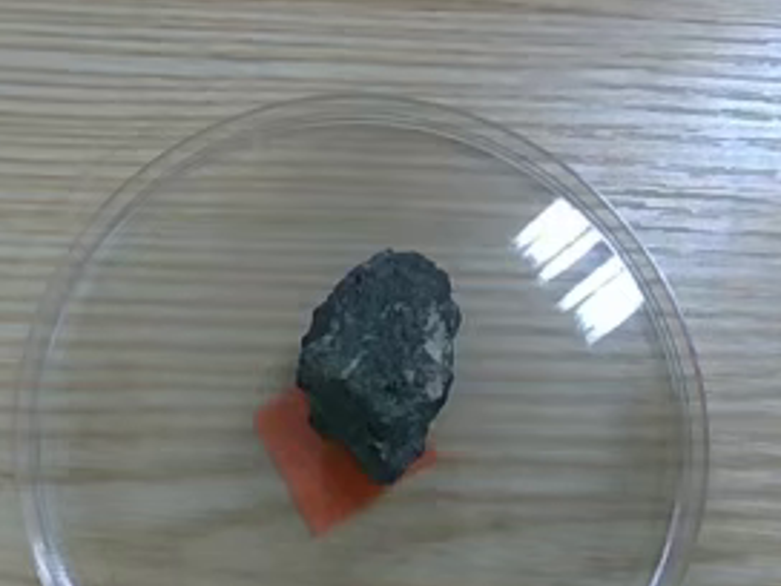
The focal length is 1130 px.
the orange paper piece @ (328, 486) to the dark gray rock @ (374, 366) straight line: 0.02 m.
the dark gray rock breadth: 0.02 m.
